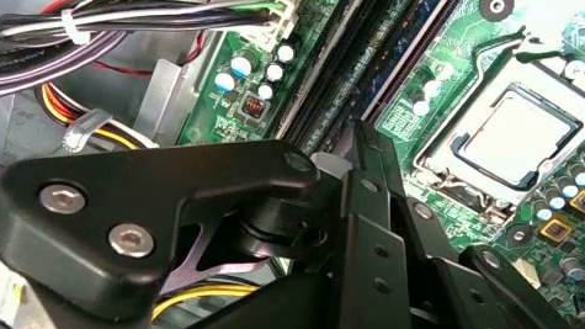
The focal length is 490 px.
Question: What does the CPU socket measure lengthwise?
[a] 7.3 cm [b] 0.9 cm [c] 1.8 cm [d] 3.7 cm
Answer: a

